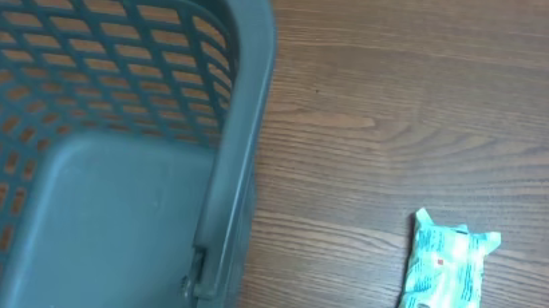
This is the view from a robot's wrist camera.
Q: What depth does the camera see the spot at pixel (417, 55) at? Report lengths in inches.
A: 19.7 in
Q: The spot at pixel (442, 24) and the spot at pixel (177, 97): which one is nearer to the camera?
A: The spot at pixel (177, 97)
Q: Does the gap between the lens and the spot at pixel (34, 255) exceed 10 in? (yes/no)
A: Yes
